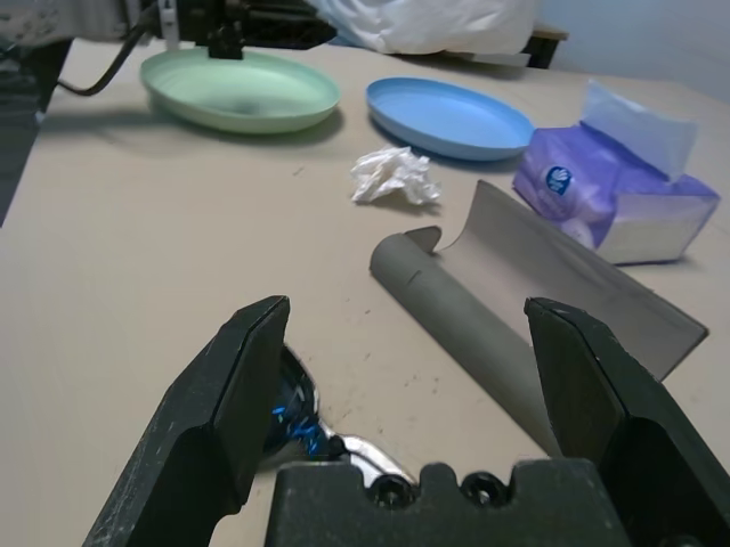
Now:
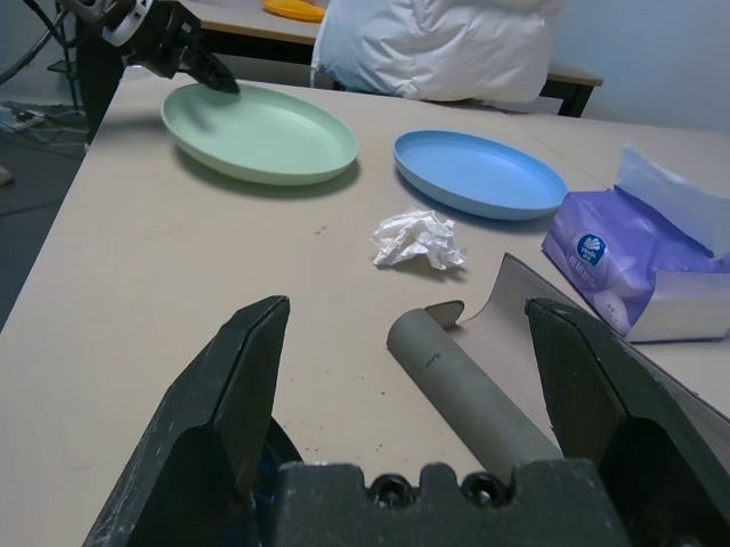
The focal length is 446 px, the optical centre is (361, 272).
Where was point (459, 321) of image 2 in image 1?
[437, 249]
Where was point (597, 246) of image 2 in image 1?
[564, 177]
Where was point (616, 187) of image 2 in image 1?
[581, 122]
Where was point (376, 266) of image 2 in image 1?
[355, 202]
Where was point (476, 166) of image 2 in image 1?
[447, 112]
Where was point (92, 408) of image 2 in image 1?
[90, 331]
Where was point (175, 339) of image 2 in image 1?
[163, 270]
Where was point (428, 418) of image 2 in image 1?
[411, 332]
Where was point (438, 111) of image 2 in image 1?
[408, 63]
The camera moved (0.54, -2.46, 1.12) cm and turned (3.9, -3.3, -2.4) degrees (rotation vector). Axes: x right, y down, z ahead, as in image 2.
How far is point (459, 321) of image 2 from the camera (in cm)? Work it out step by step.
In image 1: (437, 249)
Lens distortion: small
Corrected for the turn = (437, 249) rotated by (-3.9, 3.3, 2.4) degrees = (464, 283)
Disparity in y = 283 - 321 = -38 px
Pixels from centre = 283 - 272 = 11 px
Depth = (focal length * move down - pixels from centre * move ahead) / disparity = (446 * (-2.46) - 11 * 1.12) / (-38) = (-1097.16 - 12.32) / (-38) = -1109.48 / (-38) = 29.2 cm
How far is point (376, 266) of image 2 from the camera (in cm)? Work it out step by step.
In image 1: (355, 202)
Lens distortion: small
Corrected for the turn = (355, 202) rotated by (-3.9, 3.3, 2.4) degrees = (383, 233)
Disparity in y = 233 - 266 = -33 px
Pixels from centre = 233 - 272 = -39 px
Depth = (focal length * move down - pixels from centre * move ahead) / disparity = (446 * (-2.46) - (-39) * 1.12) / (-33) = (-1097.16 - (-43.68)) / (-33) = -1053.48 / (-33) = 31.9 cm
